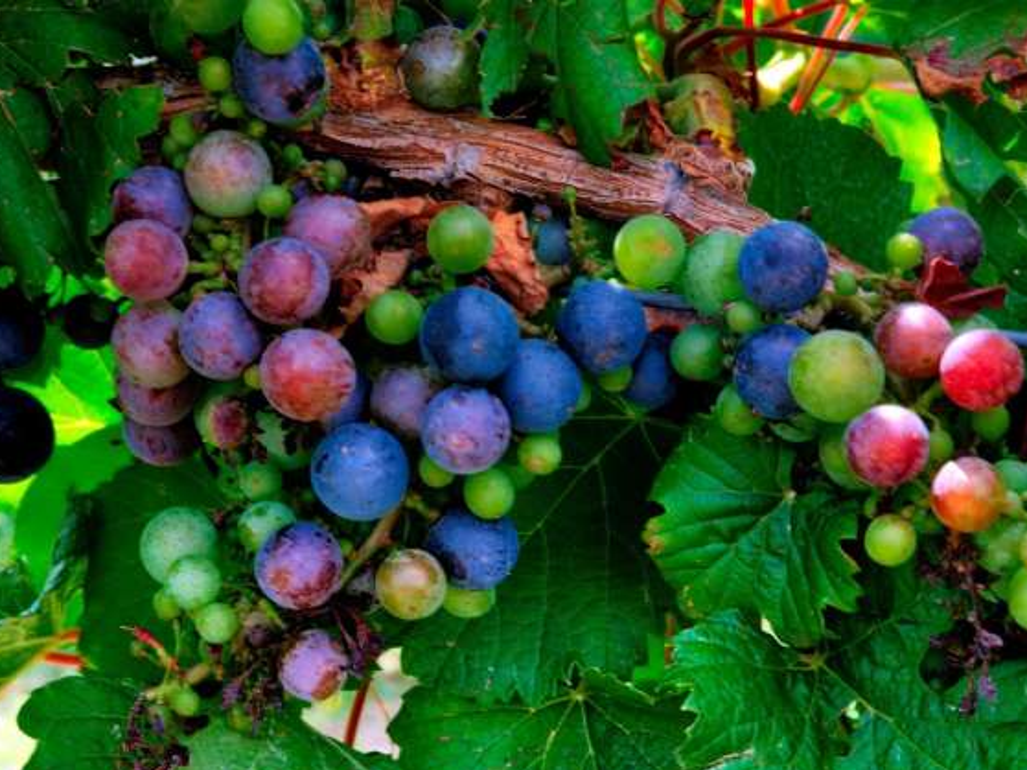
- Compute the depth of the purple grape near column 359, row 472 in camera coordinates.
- 12.8 inches.
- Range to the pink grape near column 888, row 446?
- 12.5 inches.
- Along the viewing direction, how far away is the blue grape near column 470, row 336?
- 12.8 inches.
